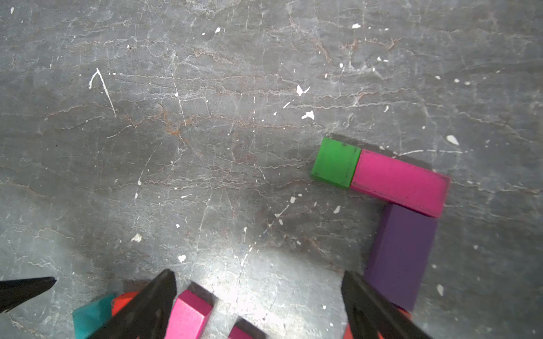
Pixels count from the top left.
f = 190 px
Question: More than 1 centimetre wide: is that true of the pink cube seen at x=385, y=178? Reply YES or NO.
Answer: YES.

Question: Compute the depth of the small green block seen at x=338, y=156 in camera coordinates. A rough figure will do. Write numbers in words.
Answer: Fifteen centimetres.

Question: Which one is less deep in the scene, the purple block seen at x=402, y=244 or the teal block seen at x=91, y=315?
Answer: The purple block.

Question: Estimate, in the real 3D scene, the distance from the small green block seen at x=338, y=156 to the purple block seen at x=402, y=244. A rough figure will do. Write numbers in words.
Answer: Seven centimetres.

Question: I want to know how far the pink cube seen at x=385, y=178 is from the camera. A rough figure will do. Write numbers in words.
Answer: Fourteen centimetres.

